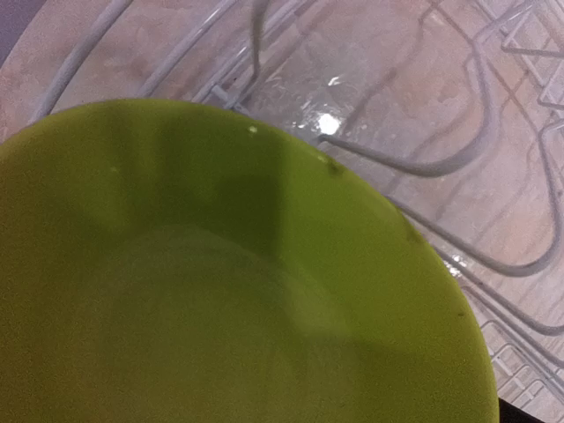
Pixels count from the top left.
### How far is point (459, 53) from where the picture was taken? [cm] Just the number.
12.2

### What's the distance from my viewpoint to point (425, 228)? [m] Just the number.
0.139

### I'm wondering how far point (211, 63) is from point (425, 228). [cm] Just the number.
12.4

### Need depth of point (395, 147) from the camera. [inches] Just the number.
5.2

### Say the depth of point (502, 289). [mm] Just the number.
146

